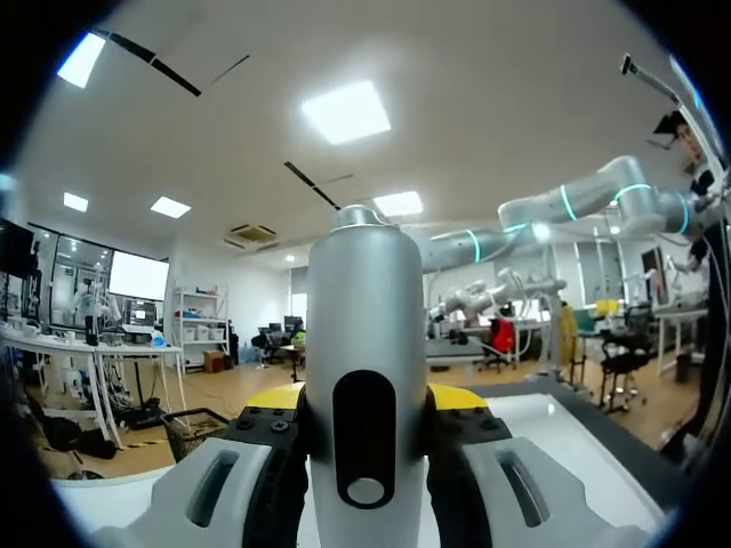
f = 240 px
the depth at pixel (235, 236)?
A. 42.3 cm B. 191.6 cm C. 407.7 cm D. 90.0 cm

C. 407.7 cm

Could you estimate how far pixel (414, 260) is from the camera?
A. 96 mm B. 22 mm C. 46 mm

A. 96 mm

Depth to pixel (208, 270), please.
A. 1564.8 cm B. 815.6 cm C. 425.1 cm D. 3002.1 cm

C. 425.1 cm

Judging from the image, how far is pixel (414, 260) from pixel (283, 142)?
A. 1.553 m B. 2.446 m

B. 2.446 m

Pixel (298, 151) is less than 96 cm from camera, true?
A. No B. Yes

A. No

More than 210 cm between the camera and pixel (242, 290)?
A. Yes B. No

A. Yes

